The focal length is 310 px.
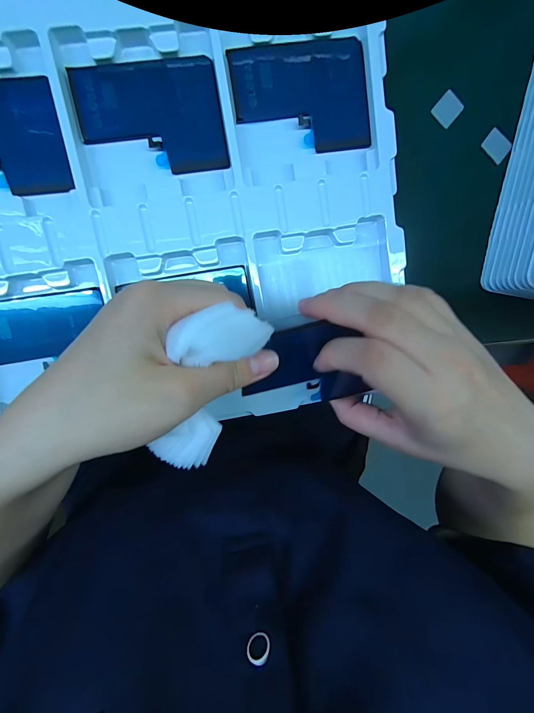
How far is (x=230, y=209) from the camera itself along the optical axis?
0.689 feet

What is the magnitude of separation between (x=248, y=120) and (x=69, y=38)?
116 mm

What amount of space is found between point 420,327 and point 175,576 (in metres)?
0.188

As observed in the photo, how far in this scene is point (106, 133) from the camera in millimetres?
199

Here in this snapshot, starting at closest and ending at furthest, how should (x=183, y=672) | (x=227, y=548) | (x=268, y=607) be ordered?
(x=183, y=672), (x=268, y=607), (x=227, y=548)

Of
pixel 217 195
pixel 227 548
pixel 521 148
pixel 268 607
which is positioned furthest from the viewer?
pixel 521 148

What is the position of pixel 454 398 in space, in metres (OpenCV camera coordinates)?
(0.092, 0.021, 0.153)

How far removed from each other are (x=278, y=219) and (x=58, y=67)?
0.521 ft

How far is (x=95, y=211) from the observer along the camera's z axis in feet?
0.660

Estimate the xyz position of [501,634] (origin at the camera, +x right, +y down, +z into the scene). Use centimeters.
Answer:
(12.4, 14.6, 16.4)

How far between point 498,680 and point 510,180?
1.132 feet

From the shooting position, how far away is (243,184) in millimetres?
209

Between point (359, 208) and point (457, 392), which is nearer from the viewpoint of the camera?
point (457, 392)

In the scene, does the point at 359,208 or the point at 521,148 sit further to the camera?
the point at 521,148

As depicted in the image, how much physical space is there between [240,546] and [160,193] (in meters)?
0.231

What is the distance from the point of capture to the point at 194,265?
8.78 inches

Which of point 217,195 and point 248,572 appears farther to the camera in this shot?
point 217,195

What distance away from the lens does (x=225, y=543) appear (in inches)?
7.48

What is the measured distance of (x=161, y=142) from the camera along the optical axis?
20.5 cm

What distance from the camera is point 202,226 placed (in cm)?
20.9

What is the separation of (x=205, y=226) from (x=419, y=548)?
25.9 cm

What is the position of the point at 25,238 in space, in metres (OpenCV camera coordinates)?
(-0.155, -0.075, 0.199)

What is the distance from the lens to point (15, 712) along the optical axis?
0.124m
